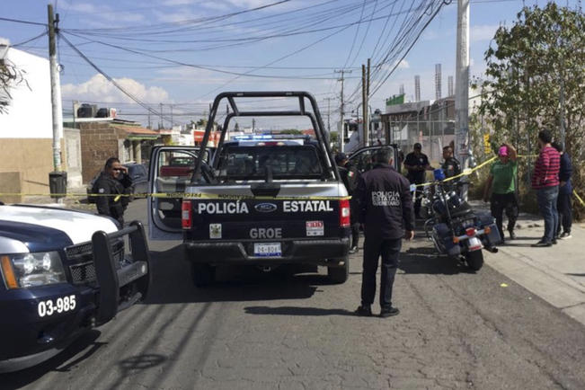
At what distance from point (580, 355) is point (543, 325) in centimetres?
80

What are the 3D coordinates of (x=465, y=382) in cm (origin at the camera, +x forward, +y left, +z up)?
(423, -132, -143)

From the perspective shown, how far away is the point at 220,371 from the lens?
176 inches

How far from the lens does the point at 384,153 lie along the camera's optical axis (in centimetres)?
605

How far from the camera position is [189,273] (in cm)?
809

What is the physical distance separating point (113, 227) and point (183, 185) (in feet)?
12.8

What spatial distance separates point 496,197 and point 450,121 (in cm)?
1856

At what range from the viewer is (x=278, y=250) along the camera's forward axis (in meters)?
6.32

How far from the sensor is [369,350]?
4.90 m

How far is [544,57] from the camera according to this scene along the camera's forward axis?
11.2 metres

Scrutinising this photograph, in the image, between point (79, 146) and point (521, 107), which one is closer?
point (521, 107)

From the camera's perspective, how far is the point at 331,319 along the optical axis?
19.0ft

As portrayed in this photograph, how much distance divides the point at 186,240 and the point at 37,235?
2369 mm

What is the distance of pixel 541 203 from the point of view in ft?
29.0

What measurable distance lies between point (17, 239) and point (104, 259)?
2.09 feet

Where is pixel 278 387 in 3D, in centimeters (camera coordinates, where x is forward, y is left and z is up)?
(414, 11, -144)

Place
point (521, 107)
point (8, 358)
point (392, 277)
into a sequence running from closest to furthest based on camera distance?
point (8, 358)
point (392, 277)
point (521, 107)

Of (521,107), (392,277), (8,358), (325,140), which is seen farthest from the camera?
(521,107)

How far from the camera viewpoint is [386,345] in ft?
16.5

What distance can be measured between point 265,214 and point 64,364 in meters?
2.60

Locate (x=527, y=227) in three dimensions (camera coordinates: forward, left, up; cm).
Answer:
(1065, -450, -63)

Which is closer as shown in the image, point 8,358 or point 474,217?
point 8,358

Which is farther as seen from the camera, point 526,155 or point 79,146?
point 79,146
